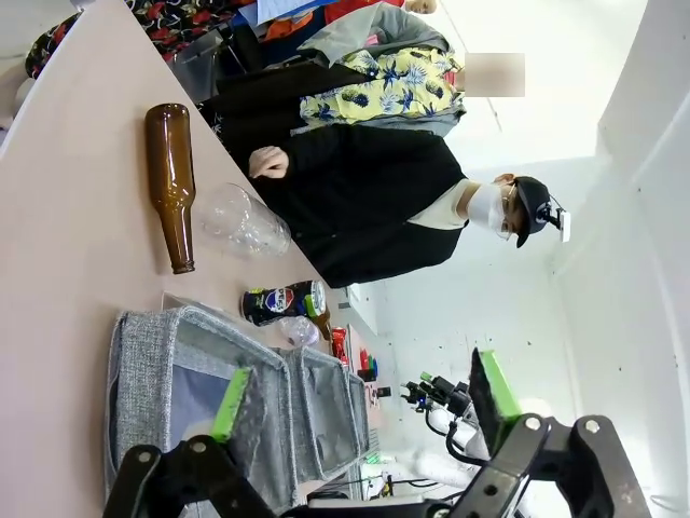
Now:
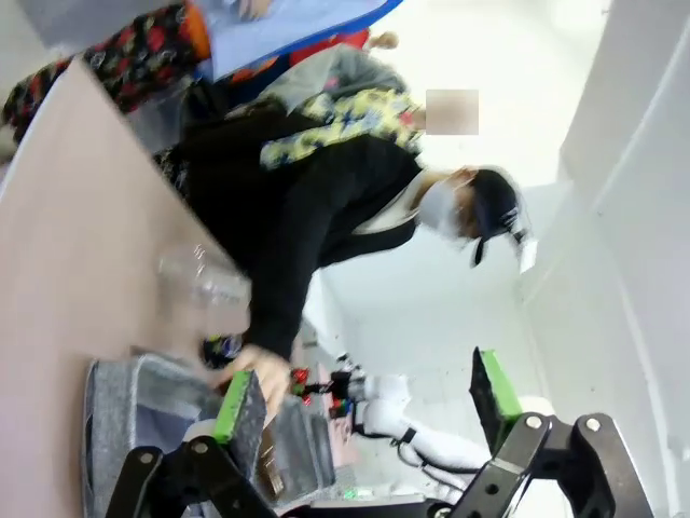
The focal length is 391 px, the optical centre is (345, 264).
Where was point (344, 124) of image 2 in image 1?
[386, 81]
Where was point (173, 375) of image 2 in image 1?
[215, 329]
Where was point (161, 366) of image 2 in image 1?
[202, 319]
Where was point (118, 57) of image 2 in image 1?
[149, 3]
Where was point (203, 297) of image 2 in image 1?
[245, 245]
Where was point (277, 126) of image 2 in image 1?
[315, 81]
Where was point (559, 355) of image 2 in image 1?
[587, 332]
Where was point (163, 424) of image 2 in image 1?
[199, 388]
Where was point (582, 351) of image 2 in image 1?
[612, 329]
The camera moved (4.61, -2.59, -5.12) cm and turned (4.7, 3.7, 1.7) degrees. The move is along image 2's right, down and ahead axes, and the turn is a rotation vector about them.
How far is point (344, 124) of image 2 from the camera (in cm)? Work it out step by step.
Match in image 1: (386, 81)
Lens distortion: too large to triangulate
Depth by eye ≈ 131.2 cm
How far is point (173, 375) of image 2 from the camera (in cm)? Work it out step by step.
Match in image 1: (215, 329)
Lens distortion: too large to triangulate
Depth by eye ≈ 41.7 cm
